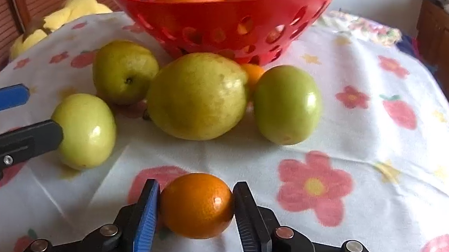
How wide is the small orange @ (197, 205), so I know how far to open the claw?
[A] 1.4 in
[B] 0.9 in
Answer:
A
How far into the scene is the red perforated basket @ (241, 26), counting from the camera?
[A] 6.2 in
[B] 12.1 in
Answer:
A
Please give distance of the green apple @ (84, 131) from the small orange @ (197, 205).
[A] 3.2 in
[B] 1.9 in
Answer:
A
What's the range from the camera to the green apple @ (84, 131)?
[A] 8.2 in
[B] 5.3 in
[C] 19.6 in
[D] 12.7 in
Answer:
B
